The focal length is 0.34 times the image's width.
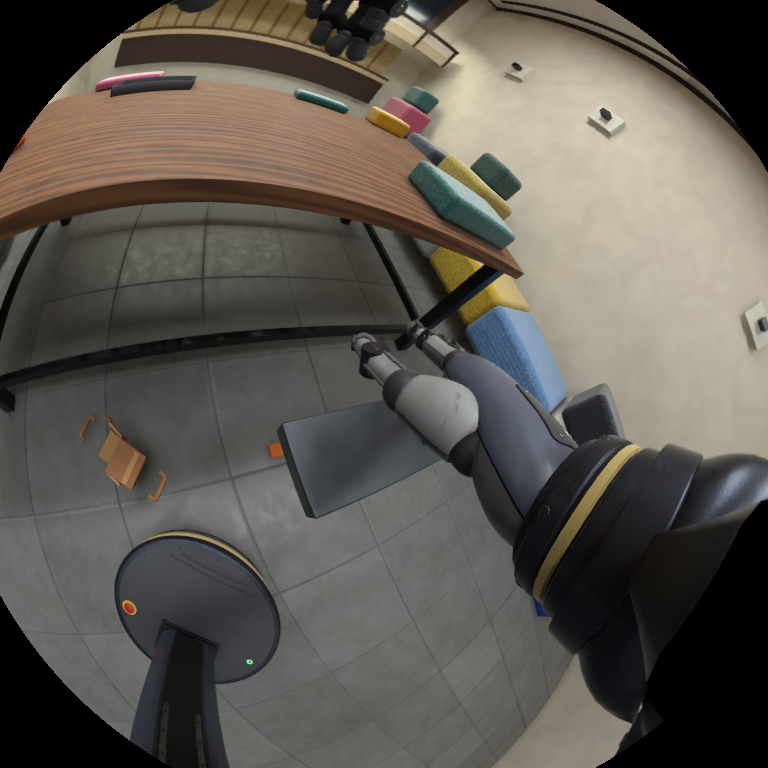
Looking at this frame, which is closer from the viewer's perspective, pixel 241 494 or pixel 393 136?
pixel 241 494

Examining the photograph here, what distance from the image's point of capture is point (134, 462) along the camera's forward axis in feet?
1.769

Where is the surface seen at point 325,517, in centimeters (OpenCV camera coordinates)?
(-24.6, 56.2, 99.7)

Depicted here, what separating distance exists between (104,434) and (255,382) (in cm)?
72.5

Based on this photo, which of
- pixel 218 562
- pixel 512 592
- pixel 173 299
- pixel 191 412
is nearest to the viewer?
pixel 218 562

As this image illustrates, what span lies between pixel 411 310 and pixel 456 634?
1.991 m

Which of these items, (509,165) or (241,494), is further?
(509,165)

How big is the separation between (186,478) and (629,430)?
306.6 cm

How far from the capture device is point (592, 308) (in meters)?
1.776

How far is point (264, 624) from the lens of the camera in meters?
0.493

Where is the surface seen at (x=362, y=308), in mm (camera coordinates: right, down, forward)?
(-135, -475, 1613)

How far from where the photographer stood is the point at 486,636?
1089 millimetres

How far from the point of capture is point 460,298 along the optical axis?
122.5cm

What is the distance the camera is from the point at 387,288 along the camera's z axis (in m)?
1.844

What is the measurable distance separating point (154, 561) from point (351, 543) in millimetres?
798

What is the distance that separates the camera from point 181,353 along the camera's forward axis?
90.2cm

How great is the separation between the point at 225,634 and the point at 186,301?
1.352 meters

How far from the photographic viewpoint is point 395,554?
42.65 inches

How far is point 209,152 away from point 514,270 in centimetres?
114.7

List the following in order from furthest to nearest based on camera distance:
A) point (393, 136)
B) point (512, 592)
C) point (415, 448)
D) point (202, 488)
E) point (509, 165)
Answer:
point (509, 165), point (512, 592), point (393, 136), point (202, 488), point (415, 448)

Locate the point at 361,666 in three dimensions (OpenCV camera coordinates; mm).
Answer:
(-104, 1309, 714)

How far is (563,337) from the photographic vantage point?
205.2cm
